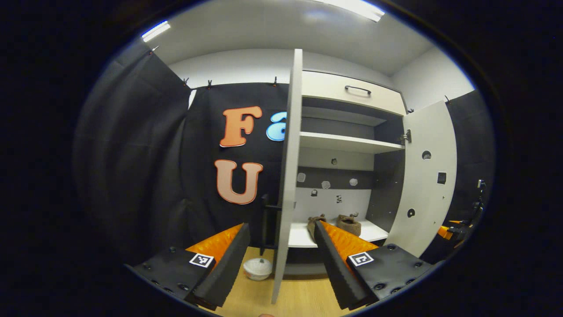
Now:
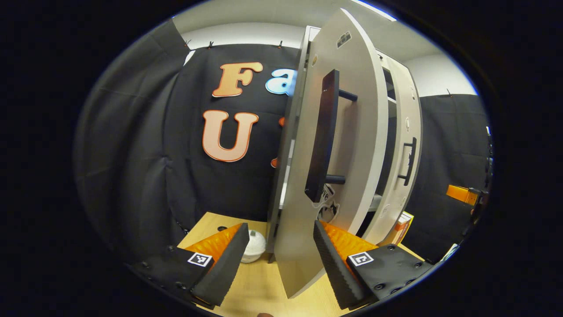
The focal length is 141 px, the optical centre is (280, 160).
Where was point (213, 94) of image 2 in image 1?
[221, 144]
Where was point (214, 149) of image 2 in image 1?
[228, 193]
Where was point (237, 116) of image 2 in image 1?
[244, 166]
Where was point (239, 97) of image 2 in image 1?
[243, 147]
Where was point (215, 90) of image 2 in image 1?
[221, 140]
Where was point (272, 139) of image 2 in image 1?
[277, 184]
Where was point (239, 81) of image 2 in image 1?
[242, 129]
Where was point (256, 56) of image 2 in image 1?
[254, 98]
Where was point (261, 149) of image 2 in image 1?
[268, 194]
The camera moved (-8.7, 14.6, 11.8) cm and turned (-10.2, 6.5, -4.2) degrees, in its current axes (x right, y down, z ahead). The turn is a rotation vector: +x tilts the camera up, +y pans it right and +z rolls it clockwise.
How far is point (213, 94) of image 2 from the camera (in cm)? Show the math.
Match in image 1: (221, 144)
Lens distortion: too large to triangulate
Depth by eye ≈ 75.4 cm
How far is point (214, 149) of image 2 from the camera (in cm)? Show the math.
Match in image 1: (228, 193)
Lens distortion: too large to triangulate
Depth by eye ≈ 79.9 cm
